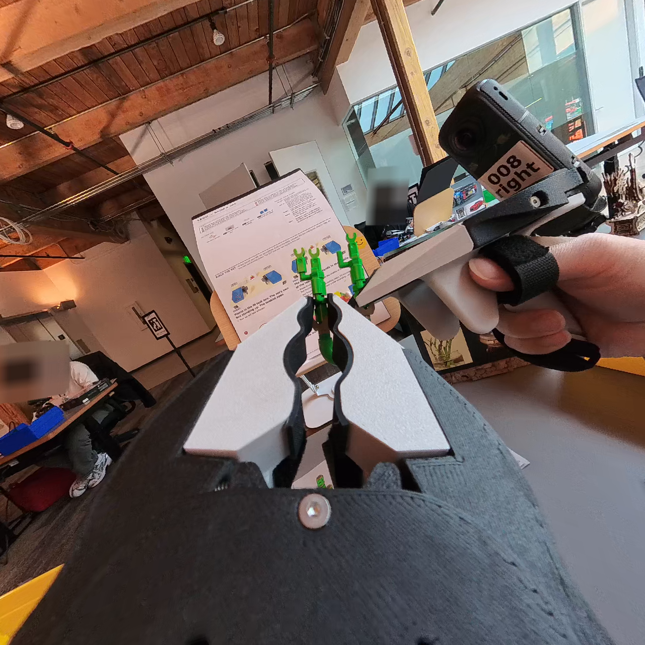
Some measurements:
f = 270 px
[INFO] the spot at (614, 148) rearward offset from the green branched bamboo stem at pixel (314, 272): 181 cm
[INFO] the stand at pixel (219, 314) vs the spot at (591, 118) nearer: The stand at pixel (219, 314)
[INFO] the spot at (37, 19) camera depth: 202 cm
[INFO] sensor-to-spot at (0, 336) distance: 467 cm
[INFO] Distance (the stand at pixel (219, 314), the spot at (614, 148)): 298 cm
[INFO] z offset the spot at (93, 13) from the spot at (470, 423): 201 cm
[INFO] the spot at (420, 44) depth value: 371 cm
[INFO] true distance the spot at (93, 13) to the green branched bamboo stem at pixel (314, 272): 351 cm
